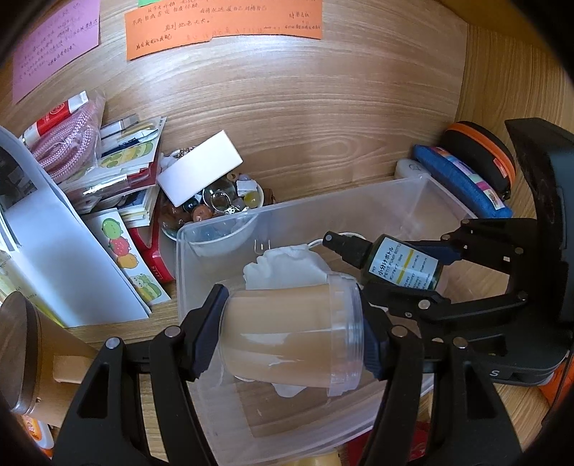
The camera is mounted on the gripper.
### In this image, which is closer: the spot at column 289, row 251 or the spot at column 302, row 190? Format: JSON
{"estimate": "spot at column 289, row 251"}

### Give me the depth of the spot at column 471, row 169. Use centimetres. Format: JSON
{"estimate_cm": 25.7}

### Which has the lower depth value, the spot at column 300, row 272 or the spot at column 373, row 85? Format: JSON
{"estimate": "spot at column 300, row 272"}

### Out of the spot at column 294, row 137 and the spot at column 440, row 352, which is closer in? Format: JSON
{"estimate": "spot at column 440, row 352"}

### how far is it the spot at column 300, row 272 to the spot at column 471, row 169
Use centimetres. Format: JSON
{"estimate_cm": 34.0}

